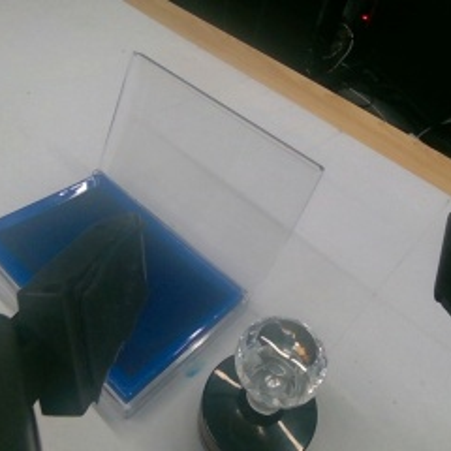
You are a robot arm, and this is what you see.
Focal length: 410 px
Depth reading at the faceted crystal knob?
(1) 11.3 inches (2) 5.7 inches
(2) 5.7 inches
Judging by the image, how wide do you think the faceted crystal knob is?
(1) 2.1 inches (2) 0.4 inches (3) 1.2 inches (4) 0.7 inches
(3) 1.2 inches
